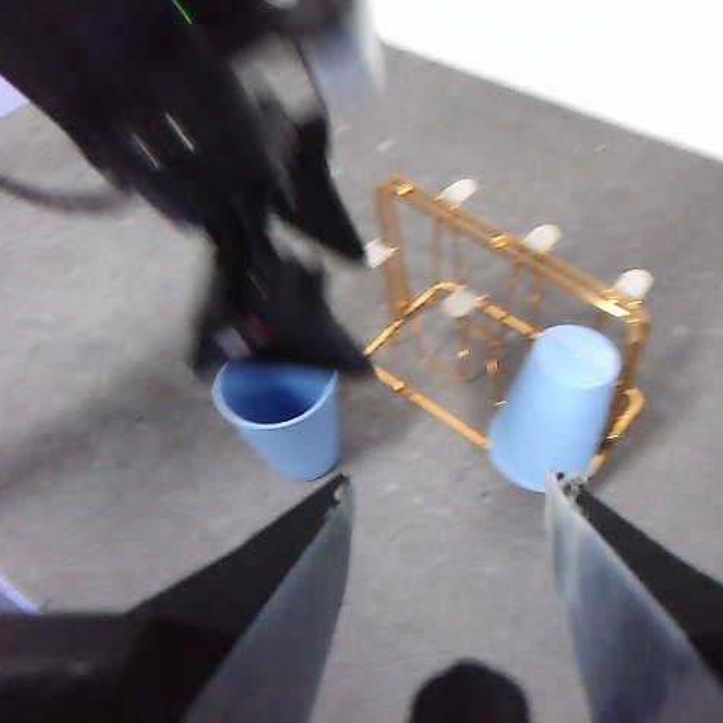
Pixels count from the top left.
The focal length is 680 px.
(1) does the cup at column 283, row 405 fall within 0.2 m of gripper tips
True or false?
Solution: False
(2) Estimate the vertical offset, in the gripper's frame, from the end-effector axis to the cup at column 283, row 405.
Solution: 0.160 m down
